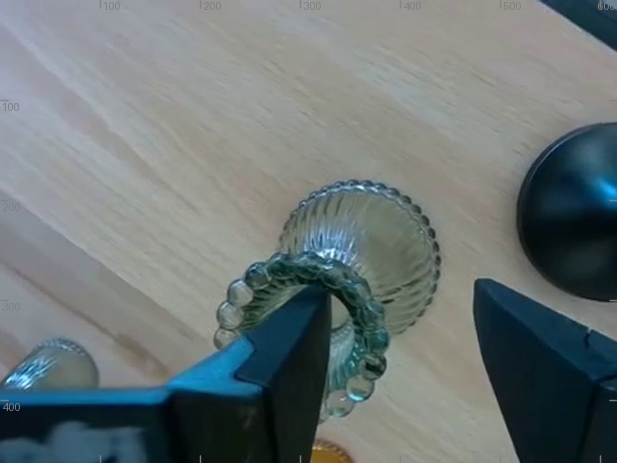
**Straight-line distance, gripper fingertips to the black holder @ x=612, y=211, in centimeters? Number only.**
8.5

